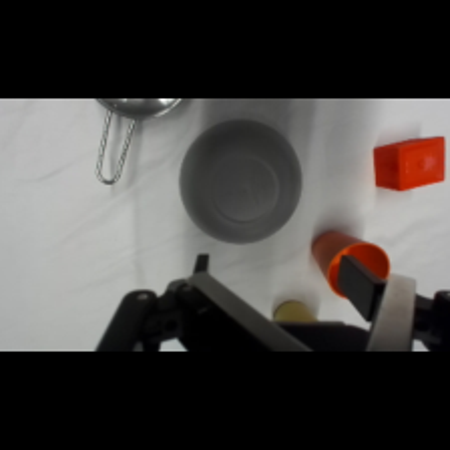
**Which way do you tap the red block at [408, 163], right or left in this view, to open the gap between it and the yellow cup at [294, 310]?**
right

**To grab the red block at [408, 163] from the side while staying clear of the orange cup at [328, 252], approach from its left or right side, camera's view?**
right

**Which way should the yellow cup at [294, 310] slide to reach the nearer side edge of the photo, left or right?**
right

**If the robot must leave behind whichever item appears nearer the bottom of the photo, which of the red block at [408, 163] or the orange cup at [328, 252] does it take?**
the red block

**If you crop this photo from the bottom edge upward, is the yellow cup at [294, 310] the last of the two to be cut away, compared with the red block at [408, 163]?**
no

